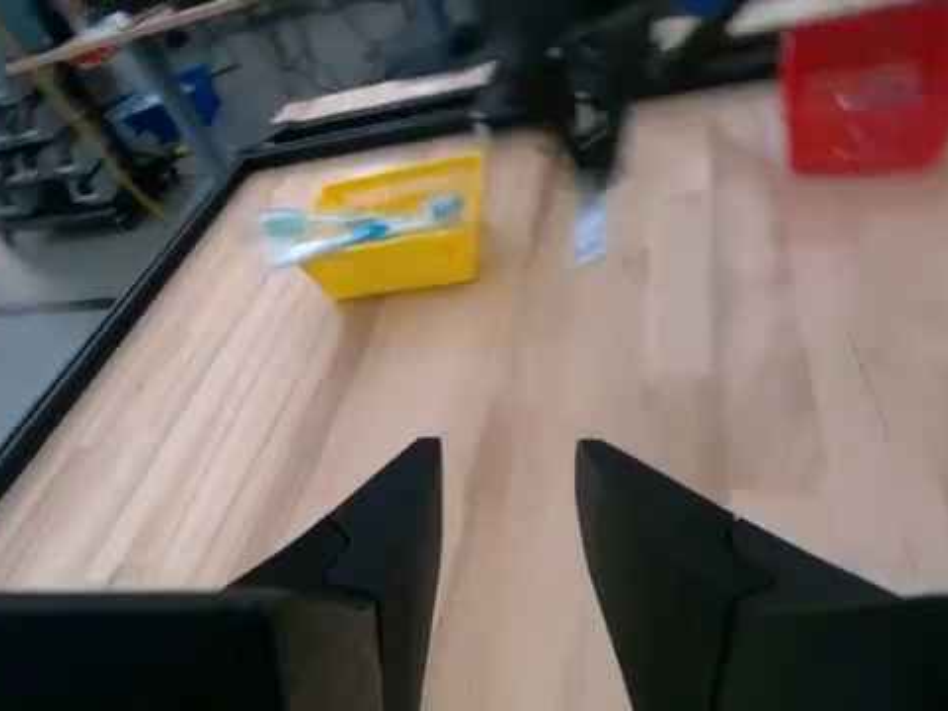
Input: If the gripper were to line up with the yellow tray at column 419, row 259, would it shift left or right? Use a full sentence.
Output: Relative to the gripper, the yellow tray at column 419, row 259 is on the left.
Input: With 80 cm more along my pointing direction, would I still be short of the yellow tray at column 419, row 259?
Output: No
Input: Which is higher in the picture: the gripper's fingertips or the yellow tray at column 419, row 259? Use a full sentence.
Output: The yellow tray at column 419, row 259 is higher in the picture.
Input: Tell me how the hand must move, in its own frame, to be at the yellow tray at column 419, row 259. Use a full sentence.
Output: Using the gripper's own axes, the move from the fingertips to the yellow tray at column 419, row 259 is 3.7 cm to the left, 3.8 cm down and 38.7 cm forward.
